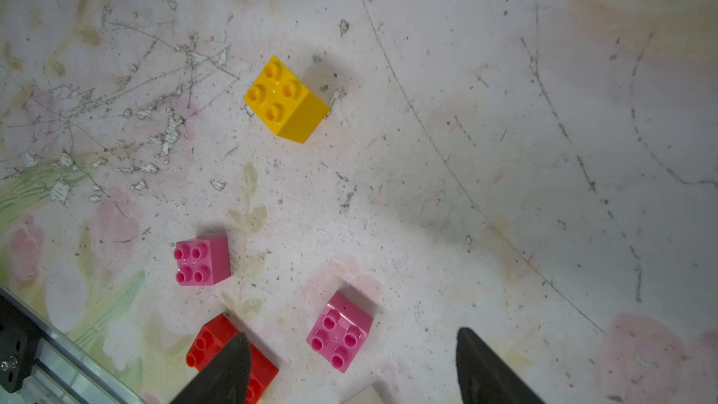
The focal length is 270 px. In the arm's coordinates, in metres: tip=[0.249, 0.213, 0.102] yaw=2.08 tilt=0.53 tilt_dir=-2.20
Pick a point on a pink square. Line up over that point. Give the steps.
Pink square: at (338, 334)
Where the gripper would land: (383, 275)
Offset right in the picture ≈ -0.027 m
Offset up in the picture ≈ -0.033 m
Picture right, in the arm's axes = (cos(yaw), sin(yaw)) = (cos(2.08), sin(2.08)) = (-0.487, 0.873)
Picture up, in the arm's axes = (-sin(yaw), cos(yaw)) = (-0.873, -0.487)
Move = offset right × picture right + offset up × picture up = -0.027 × (-0.487, 0.873) + (-0.033) × (-0.873, -0.487) = (0.042, -0.007) m
New position = tip + move = (0.249, 0.213) + (0.042, -0.007) = (0.291, 0.206) m
Distance to move = √(0.042² + (-0.007)²) = 0.043 m
Lined up before moving (within 0.02 m)? 0.043 ≥ 0.02, so no
